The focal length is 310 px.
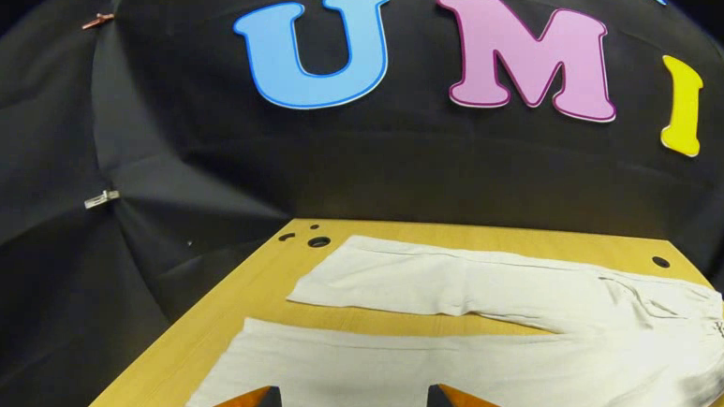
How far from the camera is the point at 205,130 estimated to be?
0.698 meters

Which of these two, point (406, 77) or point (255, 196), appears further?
point (255, 196)

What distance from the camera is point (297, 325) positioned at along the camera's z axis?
16.73 inches

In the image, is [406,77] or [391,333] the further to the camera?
[406,77]

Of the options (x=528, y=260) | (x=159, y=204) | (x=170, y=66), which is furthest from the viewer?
(x=159, y=204)

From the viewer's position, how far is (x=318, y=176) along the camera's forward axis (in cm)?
72.2

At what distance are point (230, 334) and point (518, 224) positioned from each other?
0.665 meters

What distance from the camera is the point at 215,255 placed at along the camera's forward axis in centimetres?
84.7

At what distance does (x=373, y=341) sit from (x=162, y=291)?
2.338ft

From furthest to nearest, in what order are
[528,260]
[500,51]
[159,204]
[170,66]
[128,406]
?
1. [159,204]
2. [170,66]
3. [528,260]
4. [500,51]
5. [128,406]

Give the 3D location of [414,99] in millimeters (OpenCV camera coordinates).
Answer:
(103, -238, 559)

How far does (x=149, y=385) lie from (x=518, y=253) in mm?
736

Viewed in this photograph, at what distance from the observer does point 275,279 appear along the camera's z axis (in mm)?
572

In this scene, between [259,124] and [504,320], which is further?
[259,124]

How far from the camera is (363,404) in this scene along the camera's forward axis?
264mm

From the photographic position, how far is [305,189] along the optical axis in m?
0.756

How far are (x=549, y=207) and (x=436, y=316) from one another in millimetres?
416

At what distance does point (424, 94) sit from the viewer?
547 millimetres

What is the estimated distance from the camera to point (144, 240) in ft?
2.249

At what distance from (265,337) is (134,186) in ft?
2.041

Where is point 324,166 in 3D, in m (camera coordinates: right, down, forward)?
(-0.087, -0.102, 0.702)

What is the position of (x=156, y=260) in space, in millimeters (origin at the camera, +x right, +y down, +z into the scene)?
(-601, 161, 714)

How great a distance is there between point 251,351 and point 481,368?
0.322 meters
